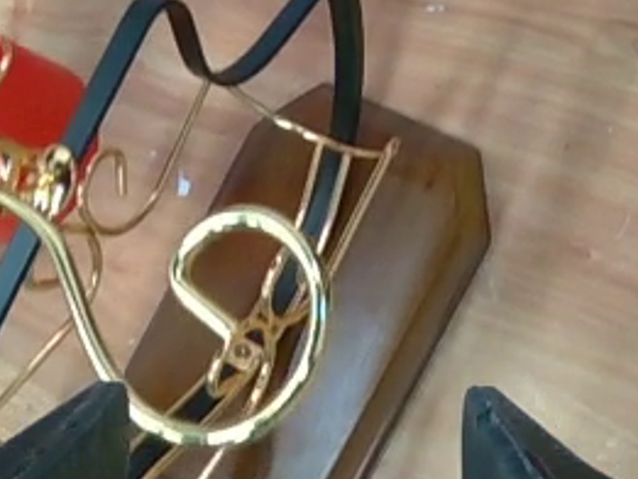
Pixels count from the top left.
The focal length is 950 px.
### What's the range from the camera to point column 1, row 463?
0.107 m

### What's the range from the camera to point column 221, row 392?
0.420 m

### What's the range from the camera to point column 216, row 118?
0.514 m

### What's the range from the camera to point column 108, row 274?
0.521 m

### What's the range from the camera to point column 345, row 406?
0.436 m

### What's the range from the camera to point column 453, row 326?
0.438 m

